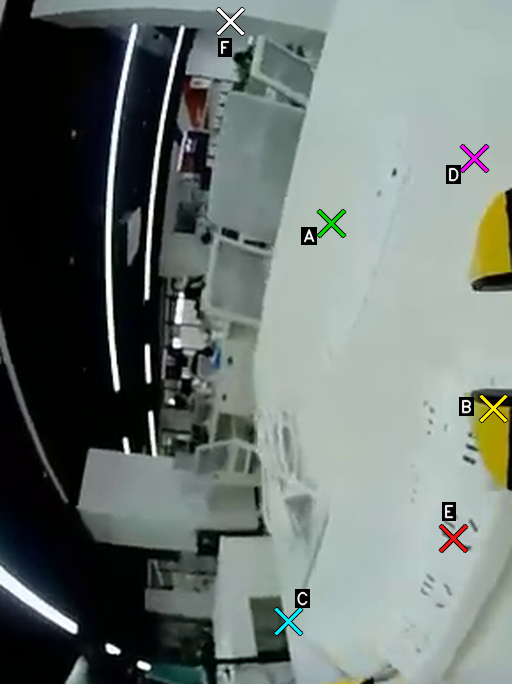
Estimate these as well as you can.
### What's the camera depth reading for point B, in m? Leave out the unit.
0.083

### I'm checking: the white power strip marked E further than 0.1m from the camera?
yes

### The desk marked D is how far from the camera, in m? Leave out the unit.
0.199

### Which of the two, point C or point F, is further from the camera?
point F

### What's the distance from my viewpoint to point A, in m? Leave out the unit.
0.507

